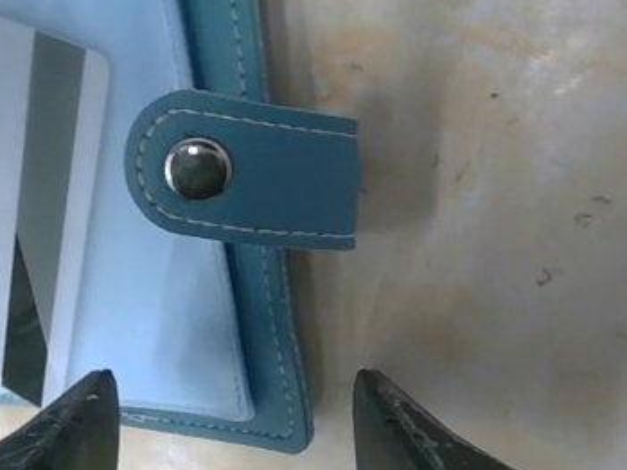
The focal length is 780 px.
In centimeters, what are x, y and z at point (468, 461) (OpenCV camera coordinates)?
(1.9, 2.9, 9.8)

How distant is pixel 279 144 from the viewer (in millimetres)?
119

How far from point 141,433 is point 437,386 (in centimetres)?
7.5

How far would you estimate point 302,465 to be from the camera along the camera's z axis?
0.163m

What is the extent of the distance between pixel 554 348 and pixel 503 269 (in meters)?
0.016

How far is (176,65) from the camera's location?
13.6cm

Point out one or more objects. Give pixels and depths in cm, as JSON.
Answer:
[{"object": "clasp", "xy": [241, 169], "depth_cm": 11.7}]

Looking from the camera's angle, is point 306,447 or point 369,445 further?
point 306,447

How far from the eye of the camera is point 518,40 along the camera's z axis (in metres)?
0.126

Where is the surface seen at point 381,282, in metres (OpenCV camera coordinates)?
(0.012, 0.009, 0.145)

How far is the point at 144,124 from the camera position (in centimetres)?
11.2

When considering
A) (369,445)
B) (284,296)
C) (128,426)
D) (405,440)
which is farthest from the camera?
(128,426)

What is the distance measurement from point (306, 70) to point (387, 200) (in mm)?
27

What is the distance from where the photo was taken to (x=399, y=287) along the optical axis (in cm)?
14.4

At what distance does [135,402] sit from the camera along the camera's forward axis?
6.55 inches

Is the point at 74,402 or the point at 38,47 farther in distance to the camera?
the point at 38,47

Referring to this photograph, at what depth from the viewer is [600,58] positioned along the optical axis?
122 mm
